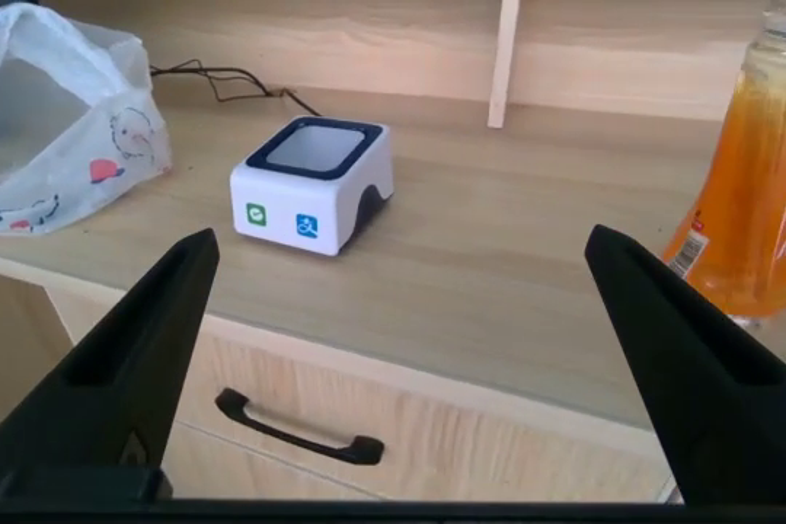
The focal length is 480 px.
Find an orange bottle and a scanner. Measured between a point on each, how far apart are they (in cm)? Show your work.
Orange bottle: at (780, 173), depth ≈ 22.7 cm
Scanner: at (312, 185), depth ≈ 33.7 cm
Offset in the image plane ≈ 23.8 cm
Depth offset = 33.7 - 22.7 = 11.0 cm
Total distance = √(offset in the image plane² + depth offset²) = √(23.8² + 11.0²) = 26.2 cm
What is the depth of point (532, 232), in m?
0.382
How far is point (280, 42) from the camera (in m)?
0.723
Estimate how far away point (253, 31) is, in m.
0.726
